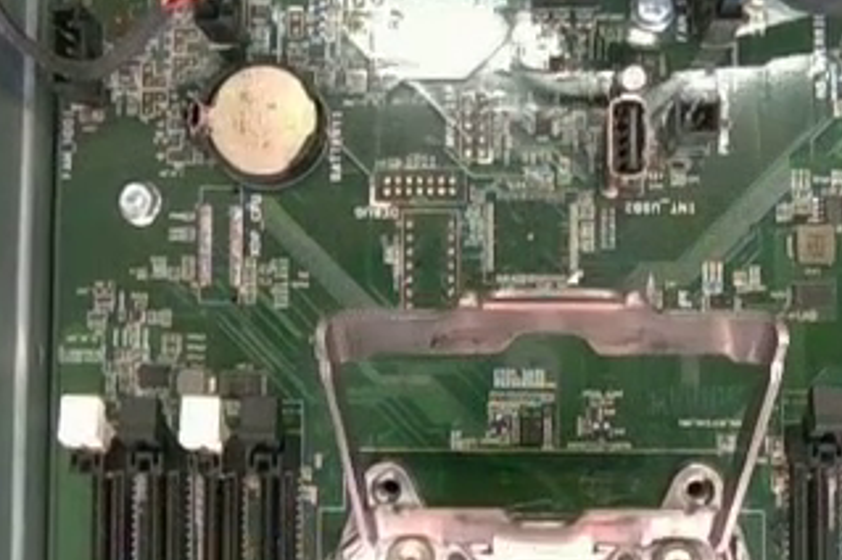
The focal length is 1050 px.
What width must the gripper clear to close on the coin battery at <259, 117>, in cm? about 2.2 cm
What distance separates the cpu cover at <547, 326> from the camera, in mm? about 187 mm
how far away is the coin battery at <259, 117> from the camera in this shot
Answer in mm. about 187 mm
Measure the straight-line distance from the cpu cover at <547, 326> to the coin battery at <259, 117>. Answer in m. about 0.063 m
